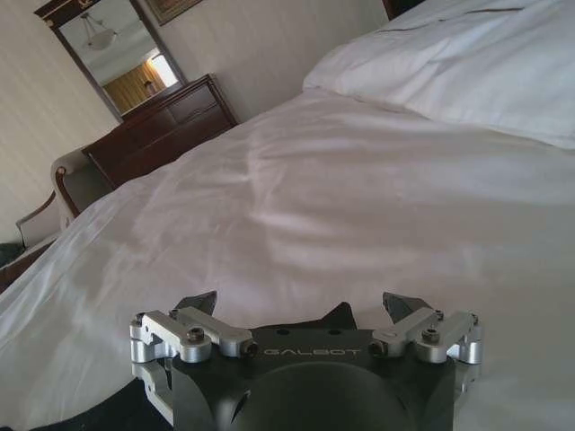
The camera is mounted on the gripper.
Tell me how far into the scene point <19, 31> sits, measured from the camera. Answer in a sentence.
Its depth is about 2.82 m.

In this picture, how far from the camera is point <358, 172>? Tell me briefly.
Close to 0.41 m.

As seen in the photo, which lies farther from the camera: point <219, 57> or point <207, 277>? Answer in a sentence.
The more distant is point <219, 57>.

